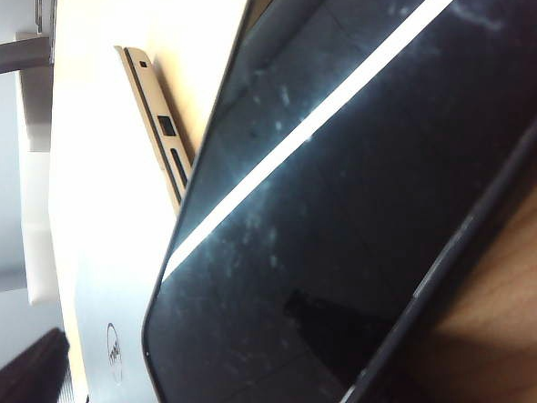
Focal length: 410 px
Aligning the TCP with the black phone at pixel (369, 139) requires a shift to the right.
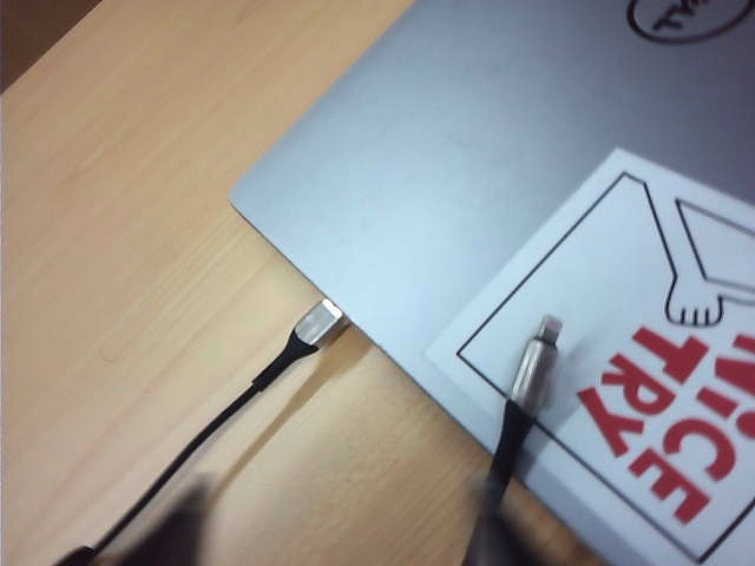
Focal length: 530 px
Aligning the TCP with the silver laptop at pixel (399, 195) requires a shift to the right.
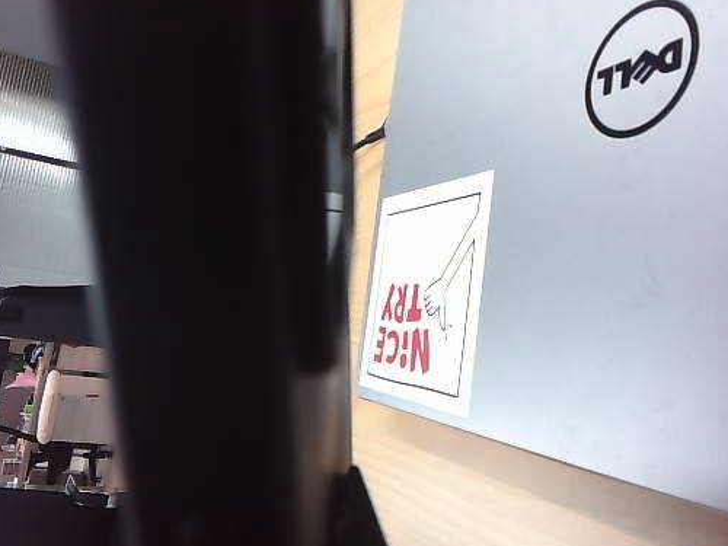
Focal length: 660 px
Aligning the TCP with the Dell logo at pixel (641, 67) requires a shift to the right.
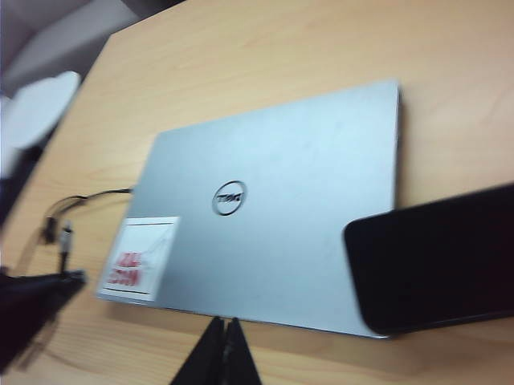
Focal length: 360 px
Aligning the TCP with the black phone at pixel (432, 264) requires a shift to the right.
